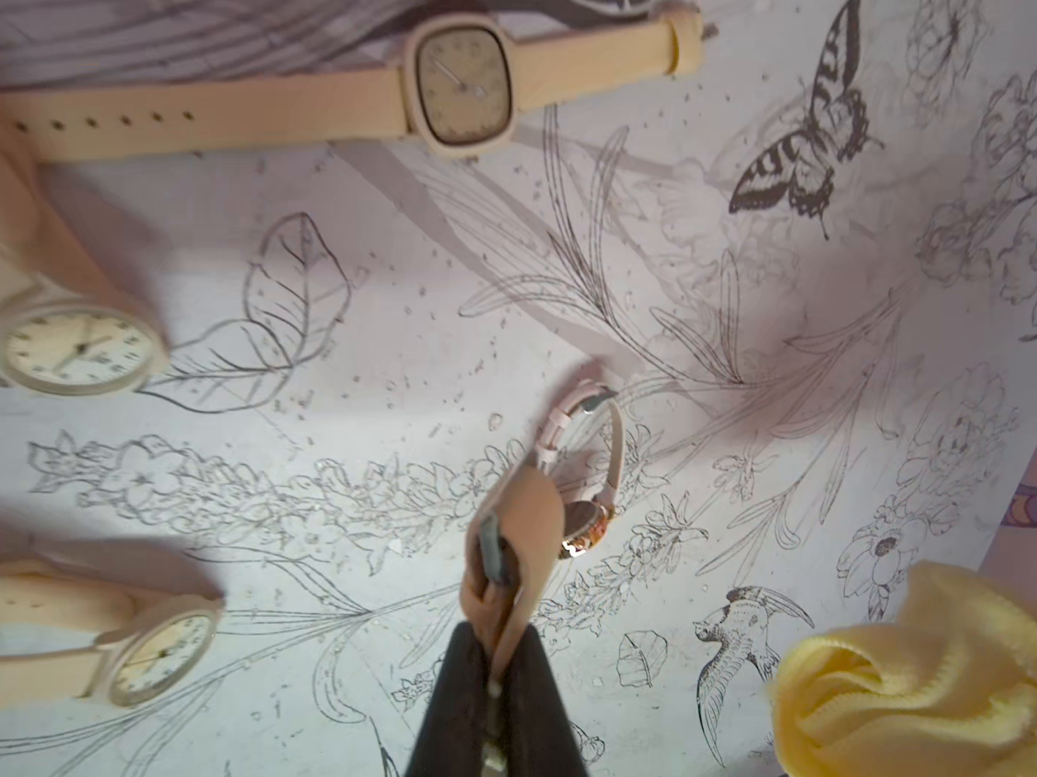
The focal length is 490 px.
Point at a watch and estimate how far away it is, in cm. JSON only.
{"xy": [152, 627], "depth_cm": 13.7}
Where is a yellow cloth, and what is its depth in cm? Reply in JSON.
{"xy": [913, 703], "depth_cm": 14.0}
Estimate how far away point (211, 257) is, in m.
0.136
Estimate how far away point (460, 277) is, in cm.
16.6
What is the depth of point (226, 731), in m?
0.182
